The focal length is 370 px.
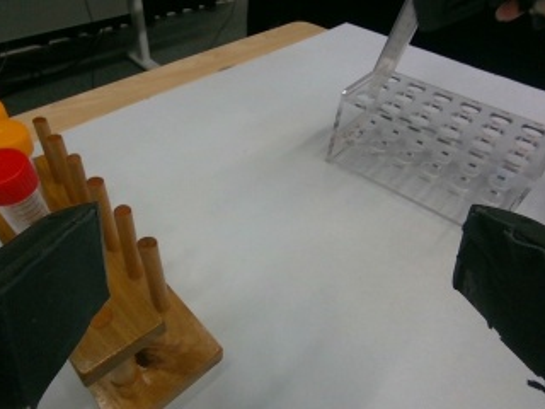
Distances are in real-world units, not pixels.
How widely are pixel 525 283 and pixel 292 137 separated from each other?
0.330 meters

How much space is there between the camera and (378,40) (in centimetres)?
60.3

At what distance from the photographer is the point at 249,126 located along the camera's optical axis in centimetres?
39.8

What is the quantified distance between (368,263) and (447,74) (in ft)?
1.218

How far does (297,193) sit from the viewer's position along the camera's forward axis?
0.330 metres

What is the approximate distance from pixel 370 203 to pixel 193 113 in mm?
214

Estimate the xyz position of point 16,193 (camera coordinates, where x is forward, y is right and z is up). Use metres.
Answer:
(0.128, -0.094, 0.004)

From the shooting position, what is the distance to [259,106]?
430mm

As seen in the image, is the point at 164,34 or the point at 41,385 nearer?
the point at 41,385

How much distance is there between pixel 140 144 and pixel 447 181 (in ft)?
0.915

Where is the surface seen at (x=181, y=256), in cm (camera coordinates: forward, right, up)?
(26.9, -6.7, -3.8)

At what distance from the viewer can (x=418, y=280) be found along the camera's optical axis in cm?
27.4

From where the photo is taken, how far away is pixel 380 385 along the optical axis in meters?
0.218

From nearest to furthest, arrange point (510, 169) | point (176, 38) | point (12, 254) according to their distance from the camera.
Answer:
point (12, 254) < point (510, 169) < point (176, 38)

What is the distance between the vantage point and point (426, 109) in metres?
0.316

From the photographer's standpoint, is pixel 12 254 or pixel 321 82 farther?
pixel 321 82

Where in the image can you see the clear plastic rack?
(445,140)

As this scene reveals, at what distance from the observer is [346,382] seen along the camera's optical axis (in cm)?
21.7
